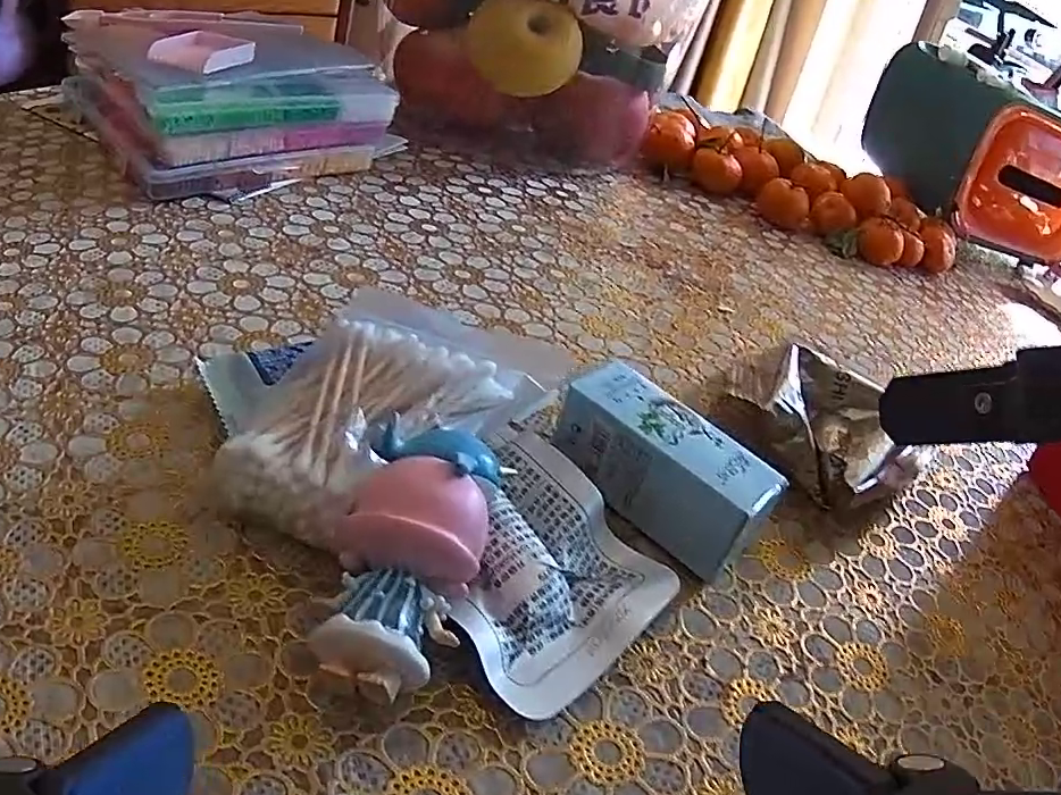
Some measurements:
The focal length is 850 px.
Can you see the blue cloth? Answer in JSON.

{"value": false}

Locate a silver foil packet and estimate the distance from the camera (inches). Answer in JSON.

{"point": [824, 421], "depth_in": 11.6}

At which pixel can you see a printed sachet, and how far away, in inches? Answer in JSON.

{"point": [568, 614], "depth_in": 8.9}

